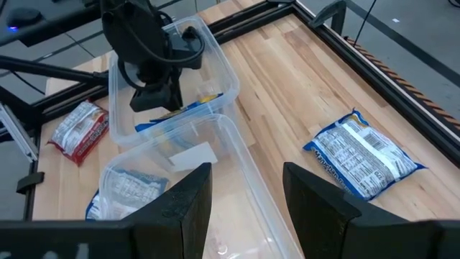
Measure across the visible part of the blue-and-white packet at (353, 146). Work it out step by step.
Physical size ≈ 12.8 cm
Edges: (331, 124), (390, 185)
Size in the image = √((390 - 331)² + (185 - 124)²) = 85 px
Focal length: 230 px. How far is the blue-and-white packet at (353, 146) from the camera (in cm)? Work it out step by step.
Depth = focal length × physical size / size in the image = 230 × 12.8 / 85 = 34.6 cm
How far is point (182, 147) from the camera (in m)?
0.352
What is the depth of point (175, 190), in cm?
7.5
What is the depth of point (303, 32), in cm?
57.6
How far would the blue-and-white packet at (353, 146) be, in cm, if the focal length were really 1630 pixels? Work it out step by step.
Depth = focal length × physical size / size in the image = 1630 × 12.8 / 85 = 245.5 cm
